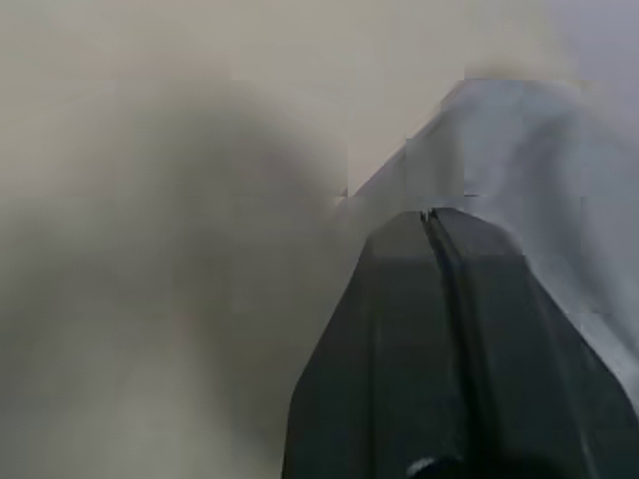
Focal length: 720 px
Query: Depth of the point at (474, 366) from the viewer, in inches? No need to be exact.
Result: roughly 3 in
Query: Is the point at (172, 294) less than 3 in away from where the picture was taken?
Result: no
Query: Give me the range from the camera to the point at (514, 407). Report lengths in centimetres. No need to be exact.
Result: roughly 6 cm
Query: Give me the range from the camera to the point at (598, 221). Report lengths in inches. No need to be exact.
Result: roughly 4 in
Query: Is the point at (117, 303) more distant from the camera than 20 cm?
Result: no
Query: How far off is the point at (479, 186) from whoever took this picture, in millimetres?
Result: roughly 114 mm
